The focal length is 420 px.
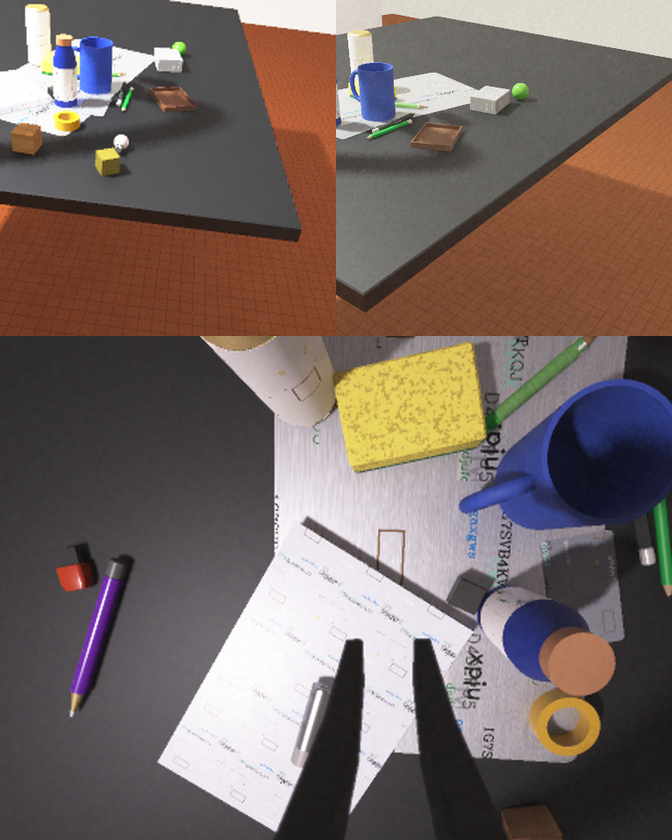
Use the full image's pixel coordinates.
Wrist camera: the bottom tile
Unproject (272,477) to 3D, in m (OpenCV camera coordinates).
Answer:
(-0.047, -0.083, 0.333)

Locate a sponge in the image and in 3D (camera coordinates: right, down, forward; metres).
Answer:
[411, 408], at (0.052, -0.118, 0.279)

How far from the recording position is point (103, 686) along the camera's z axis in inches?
14.73

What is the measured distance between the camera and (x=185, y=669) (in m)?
0.361

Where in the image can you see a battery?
(310, 722)

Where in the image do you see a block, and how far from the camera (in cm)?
(466, 596), 29.8 cm

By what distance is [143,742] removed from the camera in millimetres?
375

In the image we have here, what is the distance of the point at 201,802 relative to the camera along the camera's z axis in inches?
14.69

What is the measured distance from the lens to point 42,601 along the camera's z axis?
14.69 inches

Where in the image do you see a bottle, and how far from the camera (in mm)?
[546, 640], 193 mm

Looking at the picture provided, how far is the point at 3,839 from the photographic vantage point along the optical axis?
1.333ft

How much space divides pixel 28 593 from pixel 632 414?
17.80 inches

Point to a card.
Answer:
(587,579)

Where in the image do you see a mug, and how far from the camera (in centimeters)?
(591, 461), 28.4 centimeters

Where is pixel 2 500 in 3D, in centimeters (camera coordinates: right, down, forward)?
(-26.3, -6.9, 36.8)

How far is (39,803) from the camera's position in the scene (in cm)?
39.7

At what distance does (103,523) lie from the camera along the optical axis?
0.358 metres
